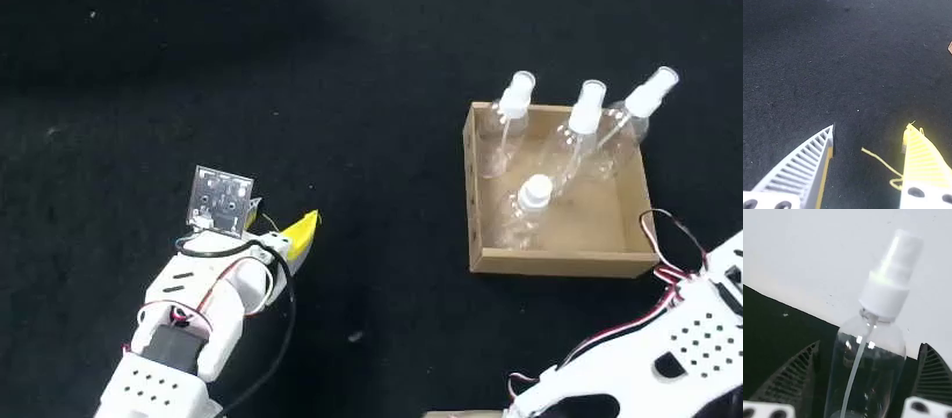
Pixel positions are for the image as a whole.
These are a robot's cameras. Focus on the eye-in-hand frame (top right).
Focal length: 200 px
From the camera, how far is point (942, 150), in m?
approx. 0.202m
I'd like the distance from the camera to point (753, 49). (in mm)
approx. 287mm
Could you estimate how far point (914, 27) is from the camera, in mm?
approx. 329mm
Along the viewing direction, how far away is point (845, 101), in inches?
approx. 9.3in
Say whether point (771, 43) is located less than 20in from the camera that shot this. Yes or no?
yes
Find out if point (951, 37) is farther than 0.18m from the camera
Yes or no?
yes
